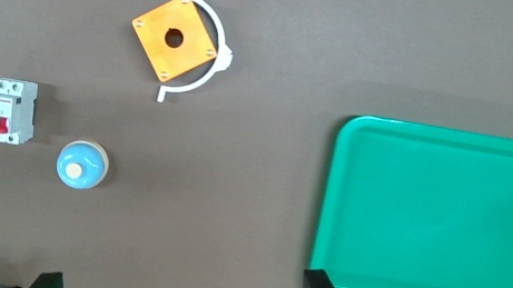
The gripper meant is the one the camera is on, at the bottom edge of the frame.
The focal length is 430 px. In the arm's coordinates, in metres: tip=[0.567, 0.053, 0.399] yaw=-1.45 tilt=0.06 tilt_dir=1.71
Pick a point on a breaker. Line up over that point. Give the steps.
Breaker: pixel (7, 108)
Spot straight below the gripper: (219, 133)
Offset right in the picture ≈ -0.247 m
Offset up in the picture ≈ 0.041 m
Picture right, in the arm's axes = (cos(yaw), sin(yaw)) = (cos(-1.45), sin(-1.45)) = (0.121, -0.993)
Picture up, in the arm's axes = (-sin(yaw), cos(yaw)) = (0.993, 0.121)
Move = offset right × picture right + offset up × picture up = -0.247 × (0.121, -0.993) + 0.041 × (0.993, 0.121) = (0.011, 0.250) m
Target = tip + move = (0.567, 0.053) + (0.011, 0.250) = (0.578, 0.303) m
Distance to move = √(0.011² + 0.250²) = 0.250 m
Lined up before the move (within 0.02 m)? 0.250 ≥ 0.02, so no
